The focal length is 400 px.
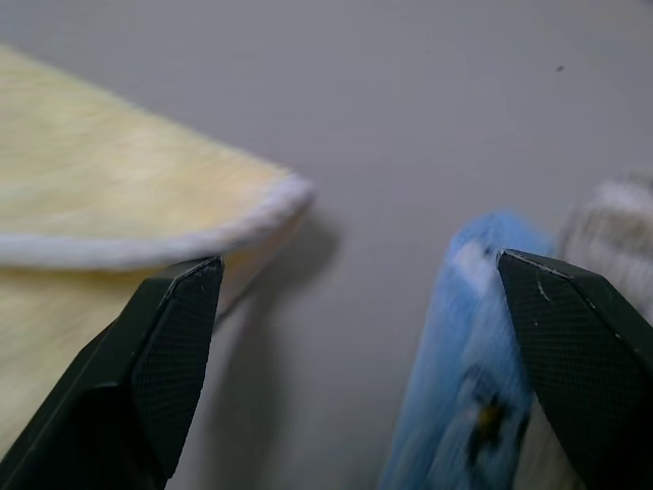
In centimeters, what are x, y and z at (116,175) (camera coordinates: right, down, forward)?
(-6.4, -2.1, 12.5)

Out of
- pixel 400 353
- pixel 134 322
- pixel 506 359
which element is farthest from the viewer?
pixel 400 353

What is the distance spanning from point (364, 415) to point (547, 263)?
0.07m

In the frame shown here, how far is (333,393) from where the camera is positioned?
11.7cm

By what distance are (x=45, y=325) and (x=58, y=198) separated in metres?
0.04

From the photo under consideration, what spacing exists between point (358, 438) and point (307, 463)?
16 millimetres

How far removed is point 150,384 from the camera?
6.3cm

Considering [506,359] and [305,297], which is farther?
[305,297]

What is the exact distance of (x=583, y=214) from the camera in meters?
0.11

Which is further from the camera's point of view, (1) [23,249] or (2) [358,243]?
(2) [358,243]

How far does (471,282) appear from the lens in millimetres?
111

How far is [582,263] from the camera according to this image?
9.8 cm

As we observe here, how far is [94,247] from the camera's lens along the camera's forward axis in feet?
0.30

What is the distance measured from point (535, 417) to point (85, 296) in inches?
4.10

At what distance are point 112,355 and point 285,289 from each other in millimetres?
73

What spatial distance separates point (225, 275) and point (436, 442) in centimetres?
7.0

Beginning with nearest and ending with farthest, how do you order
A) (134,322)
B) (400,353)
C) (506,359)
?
(134,322) → (506,359) → (400,353)

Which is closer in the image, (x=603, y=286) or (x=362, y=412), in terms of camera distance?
(x=603, y=286)

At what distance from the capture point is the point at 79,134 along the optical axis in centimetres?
13.2

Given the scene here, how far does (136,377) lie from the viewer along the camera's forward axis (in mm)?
59

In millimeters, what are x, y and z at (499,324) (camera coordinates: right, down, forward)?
(43, 20, 98)

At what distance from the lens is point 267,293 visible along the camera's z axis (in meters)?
0.13

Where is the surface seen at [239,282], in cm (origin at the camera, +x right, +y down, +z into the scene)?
(-2.6, 1.2, 12.5)
